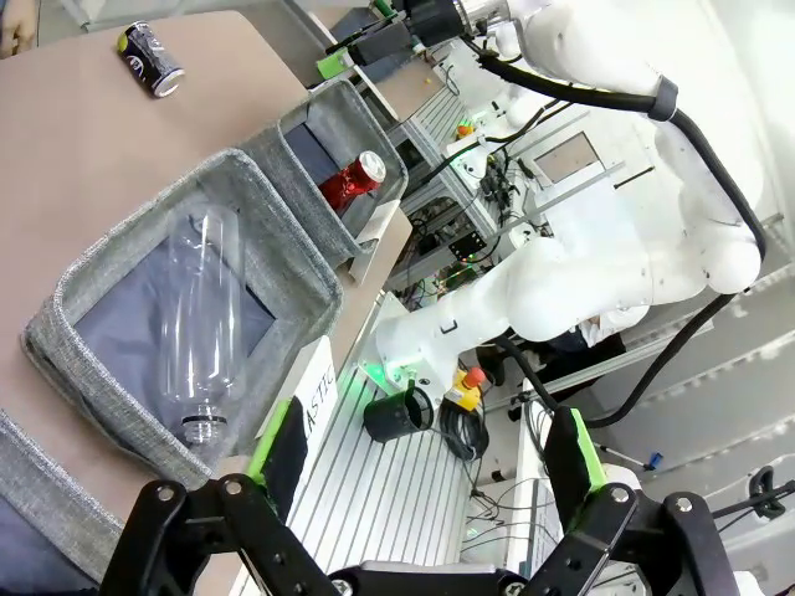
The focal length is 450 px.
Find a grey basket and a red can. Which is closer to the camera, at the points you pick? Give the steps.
Grey basket: pixel (288, 273), depth ≈ 52.6 cm
Red can: pixel (363, 176), depth ≈ 62.0 cm
Compare the depths: 52.6 < 62.0
Answer: grey basket
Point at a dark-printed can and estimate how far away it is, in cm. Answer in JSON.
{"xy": [153, 65], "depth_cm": 47.2}
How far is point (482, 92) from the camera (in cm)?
242.7
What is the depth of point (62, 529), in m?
0.24
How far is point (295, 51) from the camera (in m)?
2.59
